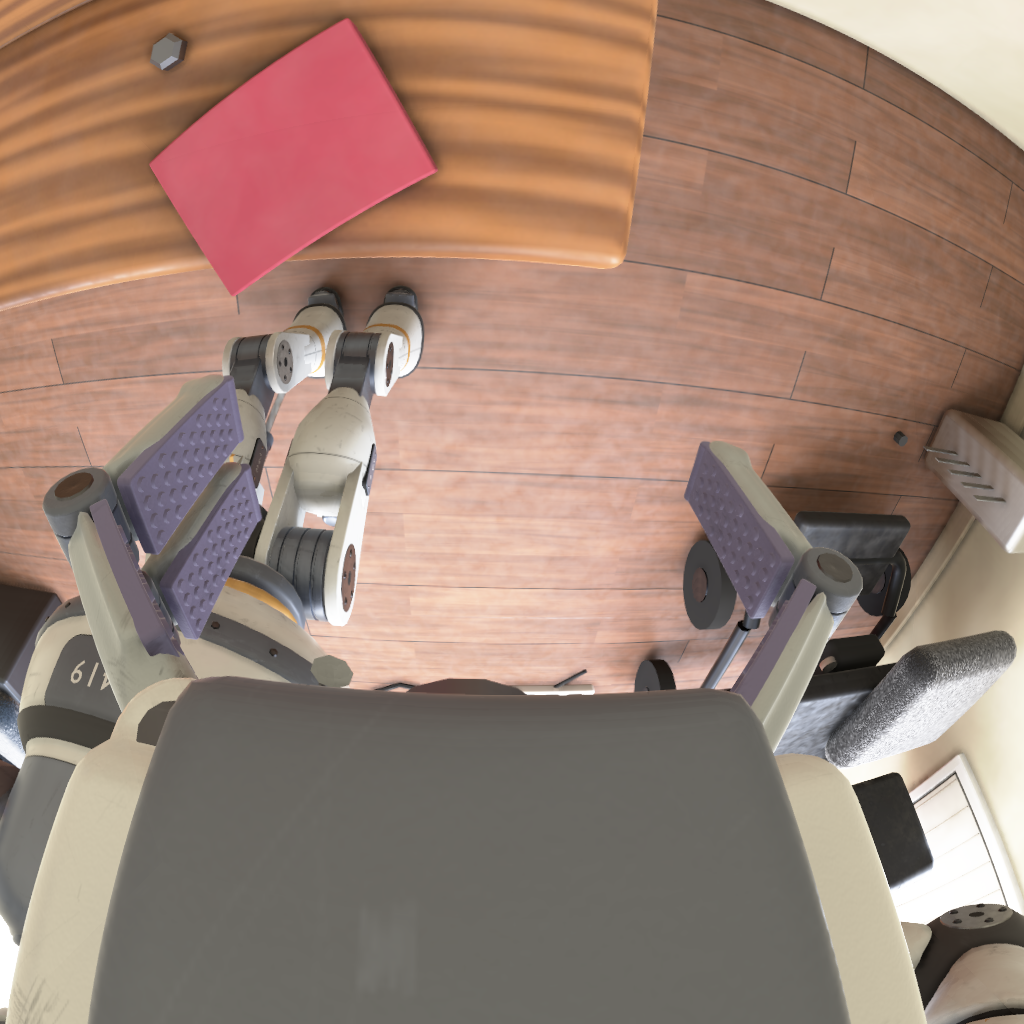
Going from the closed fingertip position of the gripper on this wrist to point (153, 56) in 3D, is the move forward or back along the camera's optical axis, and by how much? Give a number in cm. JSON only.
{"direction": "forward", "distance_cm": 5.2}

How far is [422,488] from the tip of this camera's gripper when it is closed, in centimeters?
122.5

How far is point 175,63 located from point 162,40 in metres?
0.021

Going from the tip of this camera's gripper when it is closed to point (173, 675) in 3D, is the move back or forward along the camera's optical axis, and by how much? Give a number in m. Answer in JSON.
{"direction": "back", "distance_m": 0.080}

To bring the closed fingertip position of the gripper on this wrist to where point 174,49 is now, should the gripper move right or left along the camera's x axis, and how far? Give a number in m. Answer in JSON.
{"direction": "left", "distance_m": 0.207}

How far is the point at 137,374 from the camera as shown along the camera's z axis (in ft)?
3.486

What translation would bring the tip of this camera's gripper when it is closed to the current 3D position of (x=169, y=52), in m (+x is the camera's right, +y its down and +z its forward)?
(-0.210, -0.282, 0.054)

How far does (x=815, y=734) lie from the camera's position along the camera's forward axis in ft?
4.112

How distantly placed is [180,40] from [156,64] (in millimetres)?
23

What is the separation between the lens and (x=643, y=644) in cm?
180.2

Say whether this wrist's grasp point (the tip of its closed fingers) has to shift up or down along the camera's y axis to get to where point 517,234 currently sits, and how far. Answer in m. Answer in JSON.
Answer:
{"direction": "up", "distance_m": 0.166}

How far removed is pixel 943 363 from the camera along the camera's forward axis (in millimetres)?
1128

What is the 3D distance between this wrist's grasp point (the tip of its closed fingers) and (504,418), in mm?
1111

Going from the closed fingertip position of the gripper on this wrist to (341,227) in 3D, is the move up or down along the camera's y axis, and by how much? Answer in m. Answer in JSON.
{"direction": "up", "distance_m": 0.172}

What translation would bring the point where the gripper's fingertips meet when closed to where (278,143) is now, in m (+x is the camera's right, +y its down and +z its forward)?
(-0.131, -0.209, 0.105)

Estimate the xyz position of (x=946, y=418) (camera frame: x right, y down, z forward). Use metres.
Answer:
(1.365, -0.294, 1.208)

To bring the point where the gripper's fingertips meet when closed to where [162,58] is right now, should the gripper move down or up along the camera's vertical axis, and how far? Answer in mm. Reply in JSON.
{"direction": "up", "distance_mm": 280}

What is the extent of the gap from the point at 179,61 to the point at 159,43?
2.2cm

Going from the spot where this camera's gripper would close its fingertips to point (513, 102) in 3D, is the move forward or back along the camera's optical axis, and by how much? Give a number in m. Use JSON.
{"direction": "forward", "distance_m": 0.117}

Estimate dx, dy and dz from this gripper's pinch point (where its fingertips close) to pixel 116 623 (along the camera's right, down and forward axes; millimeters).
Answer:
(-39, 28, -81)
